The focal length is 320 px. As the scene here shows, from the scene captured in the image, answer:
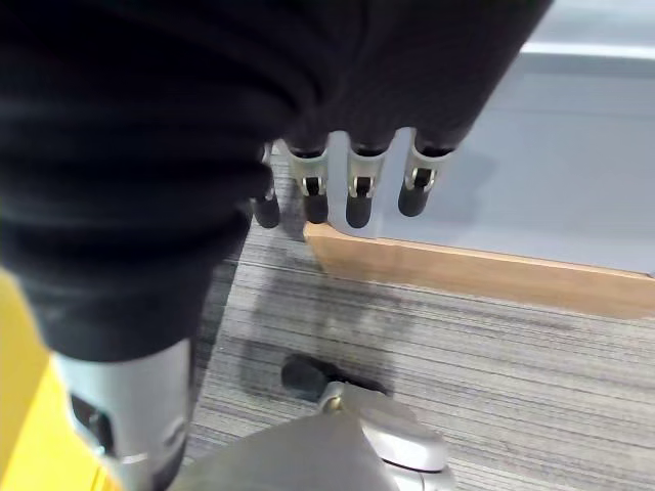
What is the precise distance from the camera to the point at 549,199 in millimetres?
250

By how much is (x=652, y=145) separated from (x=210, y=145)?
247 mm

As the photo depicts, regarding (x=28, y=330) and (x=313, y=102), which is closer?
(x=313, y=102)

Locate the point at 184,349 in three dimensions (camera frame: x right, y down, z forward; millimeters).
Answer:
(-25, 18, 65)

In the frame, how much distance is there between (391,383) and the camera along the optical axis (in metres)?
0.520

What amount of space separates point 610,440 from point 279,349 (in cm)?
50.3

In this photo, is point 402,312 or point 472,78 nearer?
point 472,78

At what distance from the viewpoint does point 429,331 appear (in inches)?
20.84

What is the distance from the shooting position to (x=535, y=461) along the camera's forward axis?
18.34 inches

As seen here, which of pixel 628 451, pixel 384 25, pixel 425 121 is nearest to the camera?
pixel 384 25

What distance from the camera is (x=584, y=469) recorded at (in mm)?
454

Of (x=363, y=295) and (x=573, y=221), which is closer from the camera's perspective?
(x=573, y=221)

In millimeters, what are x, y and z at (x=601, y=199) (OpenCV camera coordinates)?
(211, -45, 236)

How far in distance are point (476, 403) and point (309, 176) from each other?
46.7cm

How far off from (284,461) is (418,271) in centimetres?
40.8

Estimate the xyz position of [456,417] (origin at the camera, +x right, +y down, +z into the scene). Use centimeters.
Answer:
(22.0, 23.8, 49.4)

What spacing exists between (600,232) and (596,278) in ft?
0.409

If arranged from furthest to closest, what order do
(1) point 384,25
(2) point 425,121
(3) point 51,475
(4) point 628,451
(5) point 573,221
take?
(4) point 628,451 → (3) point 51,475 → (5) point 573,221 → (2) point 425,121 → (1) point 384,25

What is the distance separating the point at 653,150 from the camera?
182 millimetres

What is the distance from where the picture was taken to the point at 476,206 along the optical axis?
28.4 cm

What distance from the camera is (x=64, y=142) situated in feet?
0.135

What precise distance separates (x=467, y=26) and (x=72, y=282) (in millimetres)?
87

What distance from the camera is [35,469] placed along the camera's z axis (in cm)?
39.6
